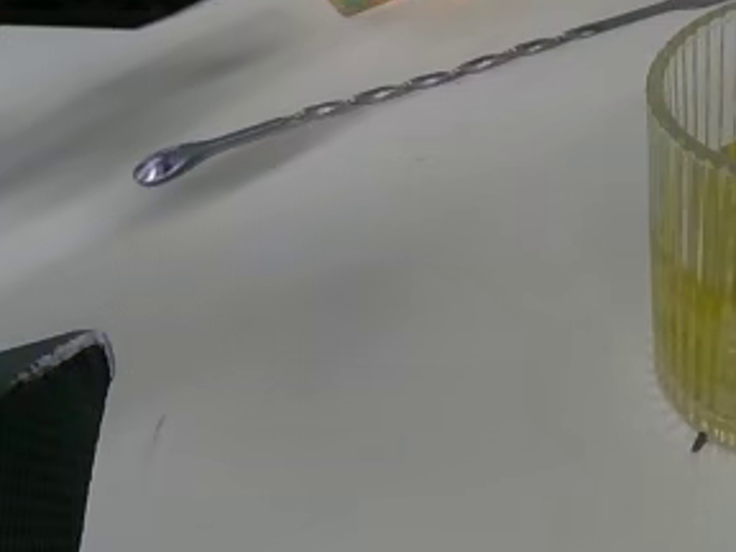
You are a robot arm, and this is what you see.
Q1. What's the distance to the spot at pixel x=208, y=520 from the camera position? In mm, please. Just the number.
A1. 273

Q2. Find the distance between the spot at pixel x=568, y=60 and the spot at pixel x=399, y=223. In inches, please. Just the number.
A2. 4

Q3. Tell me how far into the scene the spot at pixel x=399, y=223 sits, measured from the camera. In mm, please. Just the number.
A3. 340

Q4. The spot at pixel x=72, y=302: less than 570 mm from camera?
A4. Yes

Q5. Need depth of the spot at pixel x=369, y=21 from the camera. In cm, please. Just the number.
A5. 44

